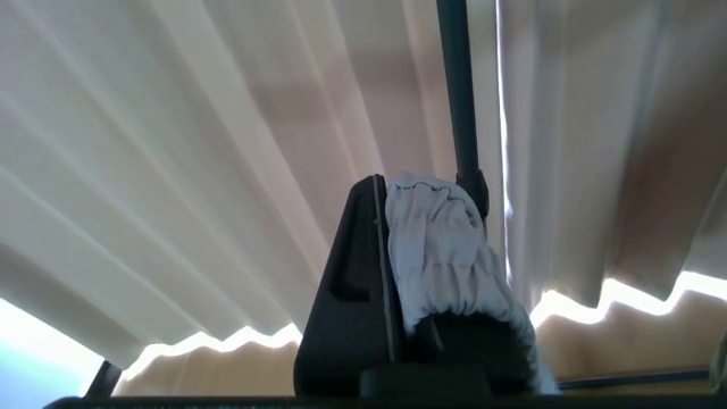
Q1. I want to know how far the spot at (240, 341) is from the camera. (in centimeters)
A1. Roughly 121.6 cm.

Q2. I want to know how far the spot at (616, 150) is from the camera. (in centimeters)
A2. Roughly 62.3 cm.

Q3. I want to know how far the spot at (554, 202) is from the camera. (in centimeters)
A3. Roughly 73.6 cm.

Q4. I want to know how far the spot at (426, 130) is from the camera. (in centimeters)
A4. Roughly 58.2 cm.

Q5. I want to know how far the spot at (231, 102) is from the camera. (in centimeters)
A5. Roughly 55.4 cm.

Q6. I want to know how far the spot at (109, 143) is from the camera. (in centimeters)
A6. Roughly 61.4 cm.

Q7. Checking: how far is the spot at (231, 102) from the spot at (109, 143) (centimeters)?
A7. Roughly 24.1 cm.

